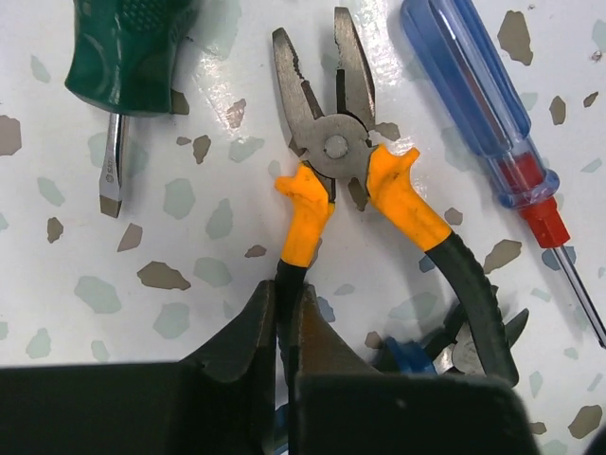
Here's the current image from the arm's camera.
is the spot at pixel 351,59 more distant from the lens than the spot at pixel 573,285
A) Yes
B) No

B

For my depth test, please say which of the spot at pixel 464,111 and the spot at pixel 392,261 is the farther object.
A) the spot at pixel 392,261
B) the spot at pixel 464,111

A

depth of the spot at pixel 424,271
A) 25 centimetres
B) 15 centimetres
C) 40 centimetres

B

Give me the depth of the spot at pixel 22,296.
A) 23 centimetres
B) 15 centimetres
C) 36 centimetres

B

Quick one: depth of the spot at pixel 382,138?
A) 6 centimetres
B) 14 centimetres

B

